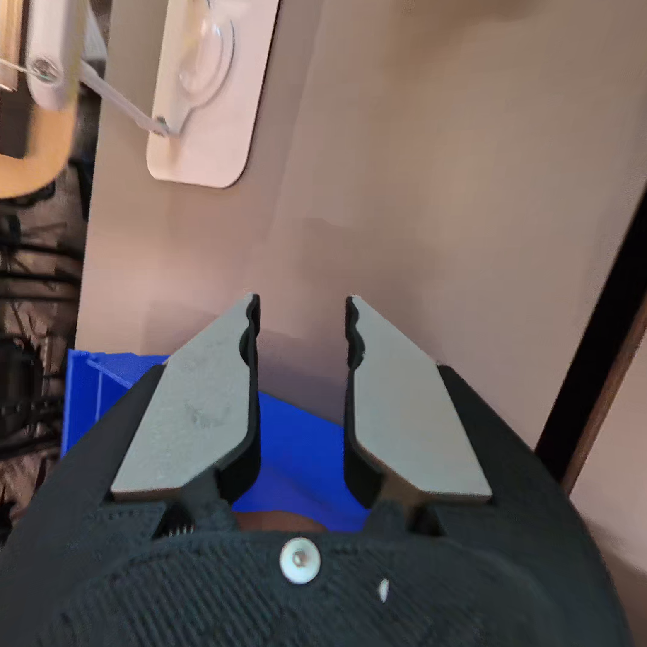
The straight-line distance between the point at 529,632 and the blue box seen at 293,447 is 0.17 metres.
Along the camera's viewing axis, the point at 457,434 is 0.08 metres out.
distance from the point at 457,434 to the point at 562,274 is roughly 0.15 metres
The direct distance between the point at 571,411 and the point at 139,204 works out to 0.46 metres.
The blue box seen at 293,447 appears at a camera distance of 0.20 metres.
